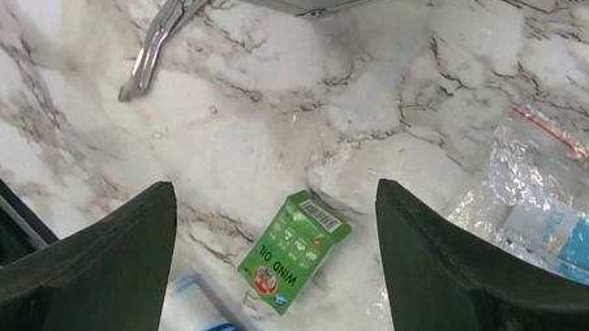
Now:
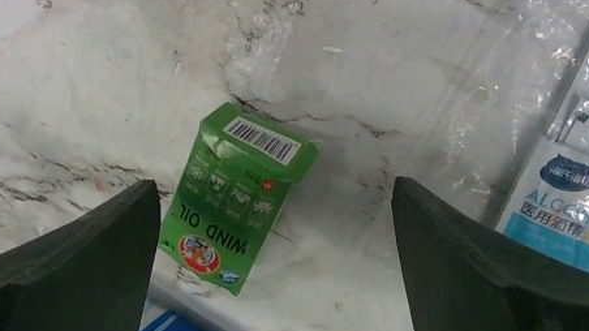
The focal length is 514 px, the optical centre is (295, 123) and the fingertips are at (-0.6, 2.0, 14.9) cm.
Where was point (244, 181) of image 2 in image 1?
[304, 237]
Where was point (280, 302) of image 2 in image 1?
out of view
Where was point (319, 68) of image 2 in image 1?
[363, 182]
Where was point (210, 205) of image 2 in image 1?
[280, 248]
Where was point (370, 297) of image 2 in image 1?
out of view
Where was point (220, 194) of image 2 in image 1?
[288, 242]
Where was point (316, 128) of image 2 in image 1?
[354, 217]
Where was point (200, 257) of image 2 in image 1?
[265, 282]
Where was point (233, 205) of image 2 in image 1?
[294, 251]
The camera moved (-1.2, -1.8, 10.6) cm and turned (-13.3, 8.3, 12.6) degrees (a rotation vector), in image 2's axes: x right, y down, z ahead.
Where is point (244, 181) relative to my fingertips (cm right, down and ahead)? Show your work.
In image 1: (304, 237)
Lens distortion: small
With the camera's turn undone = (304, 237) rotated by (13.3, -8.3, -12.6) degrees = (241, 120)
Parallax in y = 120 - 181 = -61 px
Pixels from centre = 120 - 123 = -3 px
Depth = (focal length * move down - pixels from centre * move ahead) / parallax = (514 * (-1.8) - (-3) * 10.6) / (-61) = (-925.2 - (-31.8)) / (-61) = -893.4 / (-61) = 14.6 cm
Right of the camera = (x - centre x) * depth / focal length = (244 - 295) * 14.6 / 514 = -1.4 cm
Down from the camera = (y - centre y) * depth / focal length = (181 - 123) * 14.6 / 514 = 1.6 cm
From the fingertips = (right, down, depth) - fingertips = (-1.4, 1.6, 14.6) - (-0.6, 2.0, 14.9) = (-0.8, -0.4, -0.3) cm
Between the fingers? yes
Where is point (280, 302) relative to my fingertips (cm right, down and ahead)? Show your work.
In image 1: out of view, so can't triangulate
Estimated depth ~ 19.2 cm
Right of the camera = (x - centre x) * depth / focal length = (280 - 295) * 19.2 / 514 = -0.6 cm
Down from the camera = (y - centre y) * depth / focal length = (302 - 123) * 19.2 / 514 = 6.7 cm
From the fingertips = (right, down, depth) - fingertips = (-0.6, 6.7, 19.2) - (-0.6, 2.0, 14.9) = (0.0, 4.7, 4.3) cm
Between the fingers? no
